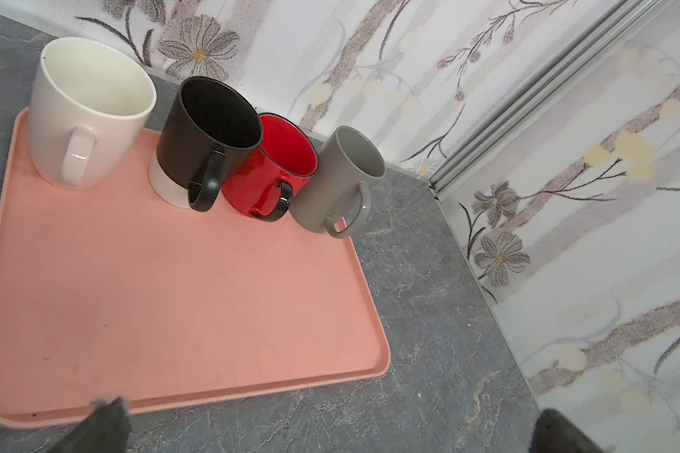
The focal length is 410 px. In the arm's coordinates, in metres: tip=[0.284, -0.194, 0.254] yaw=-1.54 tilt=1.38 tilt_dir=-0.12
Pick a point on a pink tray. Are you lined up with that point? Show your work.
Pink tray: at (151, 302)
Where the gripper would land if lowered vertically: below the image
Gap right in the image ≈ 0.002 m
Gap up in the image ≈ 0.169 m
Image right, in the arm's axes = (cos(yaw), sin(yaw)) = (cos(-1.54), sin(-1.54)) = (0.031, -1.000)
Image up, in the arm's axes = (-sin(yaw), cos(yaw)) = (1.000, 0.031)
Move = gap right × image right + gap up × image up = 0.002 × (0.031, -1.000) + 0.169 × (1.000, 0.031) = (0.169, 0.003) m
Target = tip + move = (0.284, -0.194) + (0.169, 0.003) = (0.453, -0.191) m
Distance to move = √(0.169² + 0.003²) = 0.169 m
Lined up (within 0.02 m)? 0.169 ≥ 0.02, so no
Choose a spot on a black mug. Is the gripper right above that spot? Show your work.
Black mug: at (203, 161)
Where the gripper would land if lowered vertically: below the image
Gap right in the image ≈ -0.012 m
Gap up in the image ≈ 0.262 m
Image right, in the arm's axes = (cos(yaw), sin(yaw)) = (cos(-1.54), sin(-1.54)) = (0.031, -1.000)
Image up, in the arm's axes = (-sin(yaw), cos(yaw)) = (1.000, 0.031)
Move = gap right × image right + gap up × image up = -0.012 × (0.031, -1.000) + 0.262 × (1.000, 0.031) = (0.262, 0.020) m
Target = tip + move = (0.284, -0.194) + (0.262, 0.020) = (0.546, -0.174) m
Distance to move = √(0.262² + 0.020²) = 0.263 m
Lined up (within 0.02 m)? 0.263 ≥ 0.02, so no
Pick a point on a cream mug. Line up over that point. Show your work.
Cream mug: at (70, 156)
Where the gripper would land if lowered vertically: below the image
Gap right in the image ≈ -0.097 m
Gap up in the image ≈ 0.191 m
Image right, in the arm's axes = (cos(yaw), sin(yaw)) = (cos(-1.54), sin(-1.54)) = (0.031, -1.000)
Image up, in the arm's axes = (-sin(yaw), cos(yaw)) = (1.000, 0.031)
Move = gap right × image right + gap up × image up = -0.097 × (0.031, -1.000) + 0.191 × (1.000, 0.031) = (0.188, 0.103) m
Target = tip + move = (0.284, -0.194) + (0.188, 0.103) = (0.472, -0.091) m
Distance to move = √(0.188² + 0.103²) = 0.214 m
Already lined up (within 0.02 m)? 0.214 ≥ 0.02, so no
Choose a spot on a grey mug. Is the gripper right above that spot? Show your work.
Grey mug: at (353, 168)
Where the gripper would land if lowered vertically: below the image
Gap right in the image ≈ 0.140 m
Gap up in the image ≈ 0.331 m
Image right, in the arm's axes = (cos(yaw), sin(yaw)) = (cos(-1.54), sin(-1.54)) = (0.031, -1.000)
Image up, in the arm's axes = (-sin(yaw), cos(yaw)) = (1.000, 0.031)
Move = gap right × image right + gap up × image up = 0.140 × (0.031, -1.000) + 0.331 × (1.000, 0.031) = (0.335, -0.130) m
Target = tip + move = (0.284, -0.194) + (0.335, -0.130) = (0.619, -0.324) m
Distance to move = √(0.335² + (-0.130)²) = 0.359 m
Lined up (within 0.02 m)? 0.359 ≥ 0.02, so no
